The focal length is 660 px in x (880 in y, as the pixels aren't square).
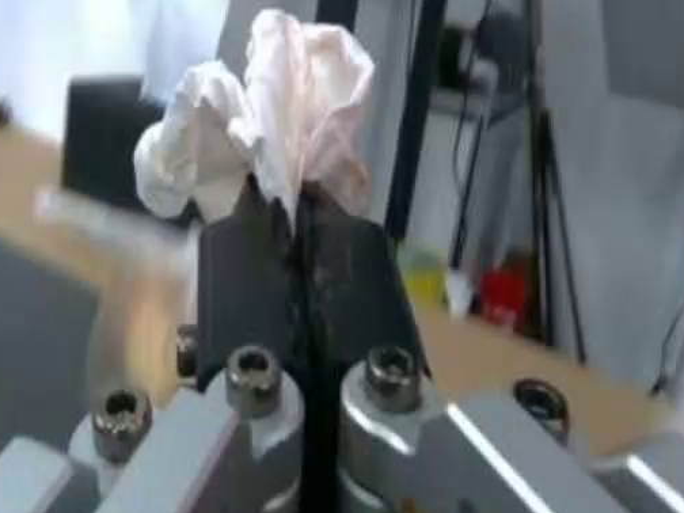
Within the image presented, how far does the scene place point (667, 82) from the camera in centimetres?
164.0

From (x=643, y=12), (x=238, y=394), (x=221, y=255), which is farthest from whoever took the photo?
(x=643, y=12)

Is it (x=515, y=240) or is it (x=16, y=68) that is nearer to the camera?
(x=16, y=68)

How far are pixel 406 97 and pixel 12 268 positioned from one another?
0.997 m

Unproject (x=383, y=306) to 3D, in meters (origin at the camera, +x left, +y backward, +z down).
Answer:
(-0.006, -0.114, 0.006)

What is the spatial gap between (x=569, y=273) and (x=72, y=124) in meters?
2.445

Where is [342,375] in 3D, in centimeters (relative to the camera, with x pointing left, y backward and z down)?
(0.0, -10.3, 1.4)

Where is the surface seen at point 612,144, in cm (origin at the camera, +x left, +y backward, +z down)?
(-101.3, -271.8, -32.7)

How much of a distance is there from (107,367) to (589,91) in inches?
103.97

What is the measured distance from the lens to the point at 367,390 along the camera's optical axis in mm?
98

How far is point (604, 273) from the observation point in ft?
9.204

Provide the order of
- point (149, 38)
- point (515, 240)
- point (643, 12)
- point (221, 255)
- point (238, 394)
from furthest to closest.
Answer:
point (515, 240) > point (643, 12) > point (149, 38) > point (221, 255) > point (238, 394)

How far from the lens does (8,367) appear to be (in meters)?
0.416

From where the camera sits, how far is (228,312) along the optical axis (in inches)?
4.26

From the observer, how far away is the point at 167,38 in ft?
2.257

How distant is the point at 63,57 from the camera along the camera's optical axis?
82.6 centimetres

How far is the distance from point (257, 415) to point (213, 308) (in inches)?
0.84

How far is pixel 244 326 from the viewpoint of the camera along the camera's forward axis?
0.349ft

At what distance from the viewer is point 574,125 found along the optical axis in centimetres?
275.1

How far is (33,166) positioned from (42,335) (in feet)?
1.107

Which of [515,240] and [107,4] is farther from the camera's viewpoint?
[515,240]

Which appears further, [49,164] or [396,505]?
[49,164]

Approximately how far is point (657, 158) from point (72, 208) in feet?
8.124
